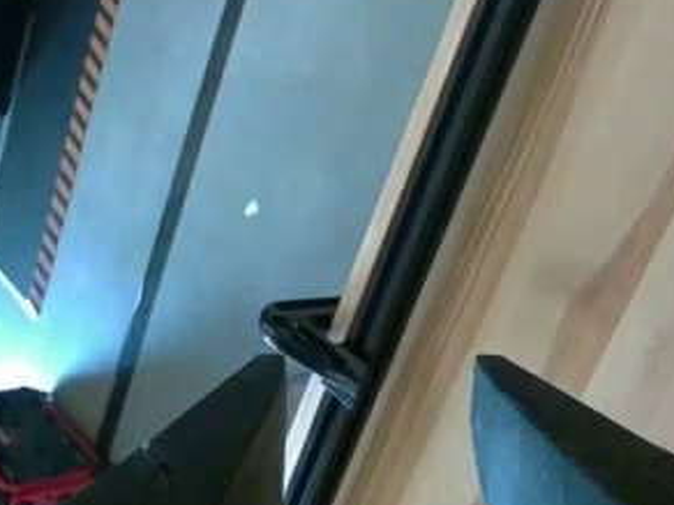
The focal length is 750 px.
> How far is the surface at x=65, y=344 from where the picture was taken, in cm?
237.7 centimetres.
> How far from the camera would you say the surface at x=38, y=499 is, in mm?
1951 millimetres.
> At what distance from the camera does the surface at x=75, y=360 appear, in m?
2.329 metres.
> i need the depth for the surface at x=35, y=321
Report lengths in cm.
251.3 centimetres.
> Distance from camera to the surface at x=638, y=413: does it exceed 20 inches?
Nope.
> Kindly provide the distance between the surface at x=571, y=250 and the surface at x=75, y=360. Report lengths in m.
2.231 metres.
